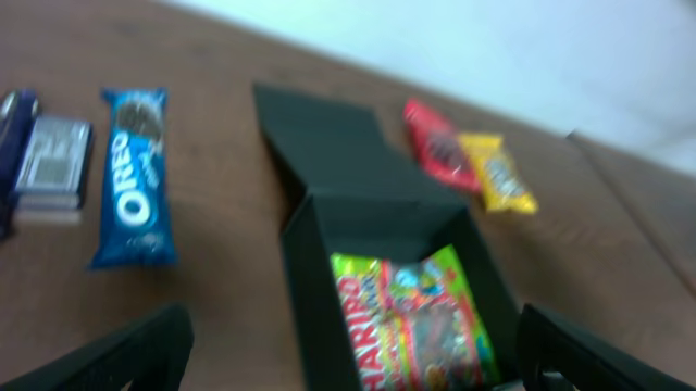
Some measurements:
The barcode located at 51,174 sits 0.26 m from the camera.
The off-center distance of the Oreo packet located at 136,243 from the gripper centerline is 0.15 m to the left.
Ignoring sideways offset, the Oreo packet located at 136,243 is ahead of the fingertips along the gripper's pointing direction by 0.14 m.
